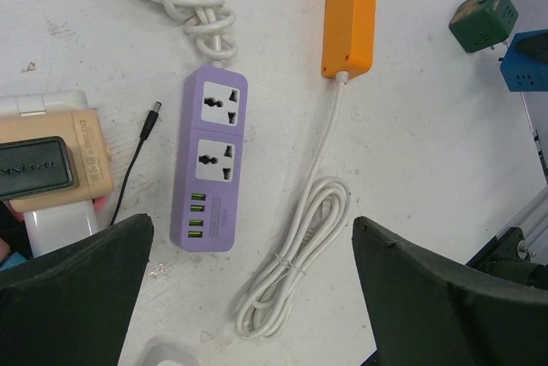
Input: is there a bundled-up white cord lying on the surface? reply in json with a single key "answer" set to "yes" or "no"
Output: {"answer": "yes"}
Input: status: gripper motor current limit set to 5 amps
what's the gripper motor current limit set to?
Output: 5 amps
Input: Where along the depth axis is the purple power strip at (211, 159), counting from the camera? (Unit: cm)
Output: 28.9 cm
Input: Gripper aimed at the purple power strip at (211, 159), within 5 cm? Reply YES or NO.
Output: NO
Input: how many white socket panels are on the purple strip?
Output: there are two white socket panels on it.
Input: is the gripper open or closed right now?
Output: the gripper is open.
